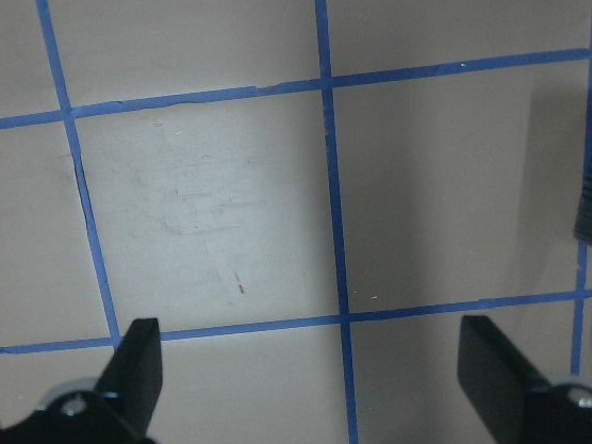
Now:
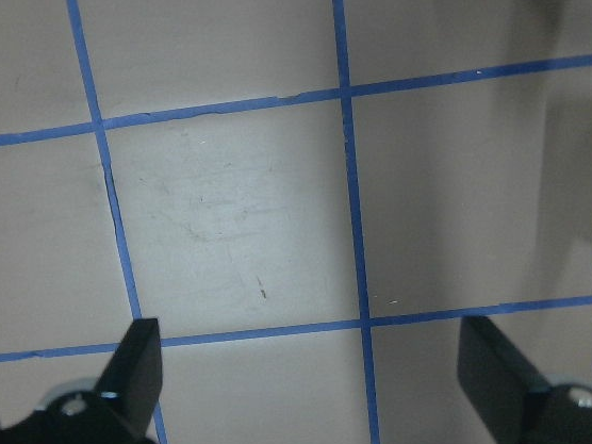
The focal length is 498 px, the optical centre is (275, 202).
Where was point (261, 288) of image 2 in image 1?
[238, 283]
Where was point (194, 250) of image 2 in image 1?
[169, 245]
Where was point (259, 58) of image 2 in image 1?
[237, 45]
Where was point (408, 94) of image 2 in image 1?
[390, 86]
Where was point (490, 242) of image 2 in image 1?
[471, 237]
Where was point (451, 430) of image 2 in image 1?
[429, 425]
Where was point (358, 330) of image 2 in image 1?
[337, 326]
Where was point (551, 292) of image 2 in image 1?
[530, 288]
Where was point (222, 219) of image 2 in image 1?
[198, 213]
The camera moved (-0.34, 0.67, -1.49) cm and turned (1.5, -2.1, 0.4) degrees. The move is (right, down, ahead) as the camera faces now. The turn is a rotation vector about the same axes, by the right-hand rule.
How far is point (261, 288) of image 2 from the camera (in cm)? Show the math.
In image 1: (238, 283)
Lens distortion: small
With the camera's turn undone = (238, 283) rotated by (-1.5, 2.1, -0.4) degrees = (257, 296)
Shift in y = 296 − 288 = 8 px, too small to triangulate
Estimated depth ≈ 51.6 cm
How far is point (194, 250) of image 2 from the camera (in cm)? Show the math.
In image 1: (169, 245)
Lens distortion: small
With the camera's turn undone = (169, 245) rotated by (-1.5, 2.1, -0.4) degrees = (188, 258)
Shift in y = 258 − 250 = 8 px, too small to triangulate
Estimated depth ≈ 50.8 cm
